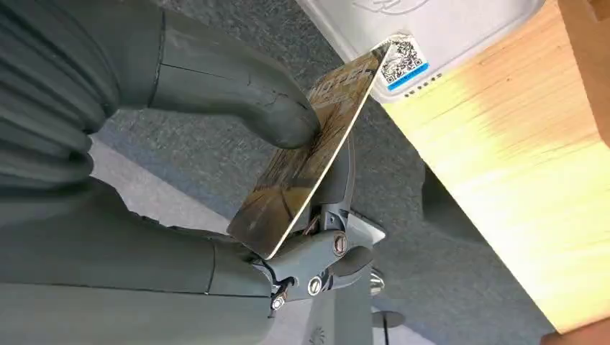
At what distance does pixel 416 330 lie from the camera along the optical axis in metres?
2.366

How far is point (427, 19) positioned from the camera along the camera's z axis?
0.448 feet

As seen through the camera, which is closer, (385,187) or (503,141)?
(503,141)

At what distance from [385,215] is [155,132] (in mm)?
1023

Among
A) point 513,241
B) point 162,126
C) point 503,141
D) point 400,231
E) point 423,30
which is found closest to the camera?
point 423,30

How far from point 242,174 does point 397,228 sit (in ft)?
2.567

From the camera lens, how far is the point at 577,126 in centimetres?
20.5

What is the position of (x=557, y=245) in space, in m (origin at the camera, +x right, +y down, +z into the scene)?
(0.239, 0.067, 0.291)

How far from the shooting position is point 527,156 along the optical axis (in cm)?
22.3

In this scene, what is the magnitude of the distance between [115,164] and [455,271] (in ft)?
5.863

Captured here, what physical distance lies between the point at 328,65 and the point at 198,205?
2.963 ft

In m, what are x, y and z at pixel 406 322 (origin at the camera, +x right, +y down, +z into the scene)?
(0.742, 1.085, 2.264)

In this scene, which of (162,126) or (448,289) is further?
(448,289)

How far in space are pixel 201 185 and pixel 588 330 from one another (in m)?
1.255

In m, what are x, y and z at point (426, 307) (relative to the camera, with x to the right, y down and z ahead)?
(0.817, 0.900, 2.081)

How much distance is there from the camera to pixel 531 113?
200mm

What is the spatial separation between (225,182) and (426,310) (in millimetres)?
1660

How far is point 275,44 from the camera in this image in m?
0.903

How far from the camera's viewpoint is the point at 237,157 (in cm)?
121.7

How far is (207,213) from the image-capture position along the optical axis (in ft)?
4.881

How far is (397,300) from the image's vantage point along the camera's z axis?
2030mm

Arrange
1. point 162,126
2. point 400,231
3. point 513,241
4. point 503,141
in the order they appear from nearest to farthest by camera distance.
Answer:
point 503,141, point 513,241, point 162,126, point 400,231

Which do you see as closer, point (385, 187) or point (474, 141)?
point (474, 141)
